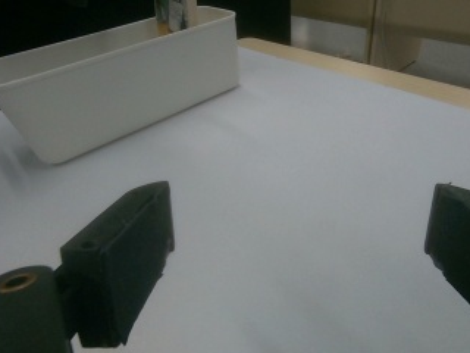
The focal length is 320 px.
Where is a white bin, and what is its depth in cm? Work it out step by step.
Pixel: (85, 88)
Edges: (8, 115), (237, 56)
Size in the image = √((237 − 8)² + (115 − 56)²) = 236 px
Actual size ≈ 25.5 cm
Depth = focal length × actual size / size in the image = 320 × 25.5 / 236 = 34.6 cm
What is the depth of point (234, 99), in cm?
42.4
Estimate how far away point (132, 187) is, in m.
0.300
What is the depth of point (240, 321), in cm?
19.4
